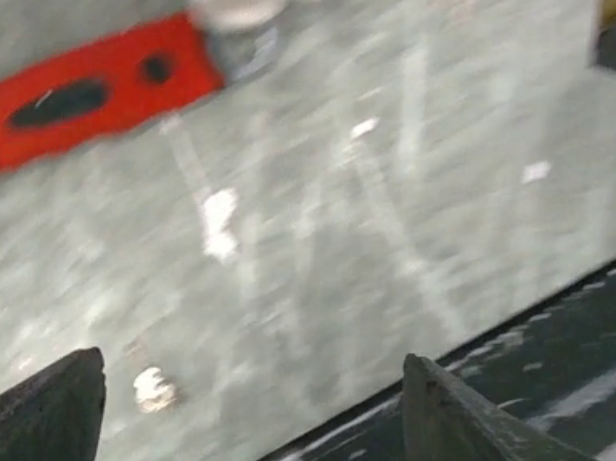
Prompt: From where this photo was taken, how far away is pixel (611,225)?
Response: 41.0 centimeters

Prompt: distance camera pixel (303,450)
Response: 35.7 centimeters

Prompt: Pick the farther one: pixel (200,172) or pixel (546,330).
Response: pixel (546,330)

Prompt: Using depth, how far is pixel (546,330) from pixel (533,101)?
Response: 13.0 centimeters

Prompt: Could you estimate how far pixel (533,101) is from the camera?
Response: 37.2 centimeters

Prompt: Where along the depth axis is pixel (282,76), counting from the camera?
Response: 31.6 centimeters

Prompt: Checking: how far is pixel (303,450) from pixel (29,420)?
Response: 27.3 centimeters

Prompt: What's the distance from my viewpoint to pixel (29,420)?
Response: 10.1 centimeters

